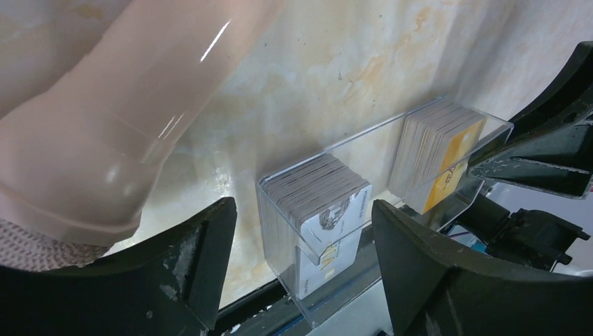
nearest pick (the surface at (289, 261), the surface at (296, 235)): the surface at (296, 235)
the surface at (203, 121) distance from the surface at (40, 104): 7 cm
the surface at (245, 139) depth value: 16 cm
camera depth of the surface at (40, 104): 7 cm
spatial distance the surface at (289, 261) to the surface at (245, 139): 9 cm
